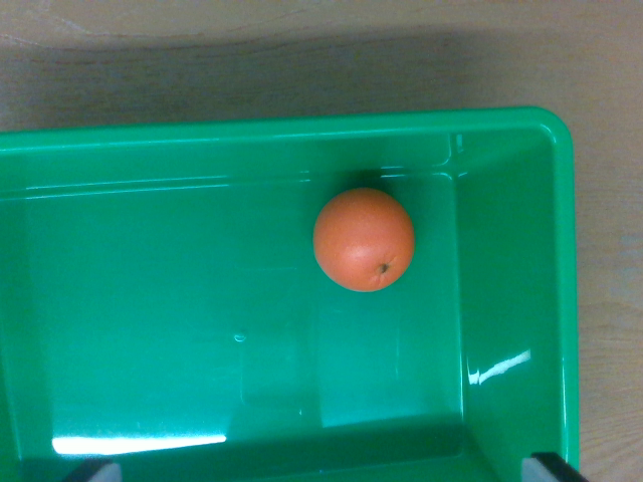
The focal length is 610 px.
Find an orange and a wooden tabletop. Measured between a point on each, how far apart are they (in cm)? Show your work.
Orange: at (364, 239), depth ≈ 40.0 cm
Wooden tabletop: at (301, 55), depth ≈ 45.4 cm
Offset in the image plane ≈ 14.3 cm
Depth offset = 45.4 − 40.0 = 5.4 cm
Total distance = √(offset in the image plane² + depth offset²) = √(14.3² + 5.4²) = 15.3 cm
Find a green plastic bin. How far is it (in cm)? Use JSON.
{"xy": [517, 251], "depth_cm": 39.3}
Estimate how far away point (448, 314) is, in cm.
48.0
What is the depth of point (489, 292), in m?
0.435
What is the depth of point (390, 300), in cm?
47.5
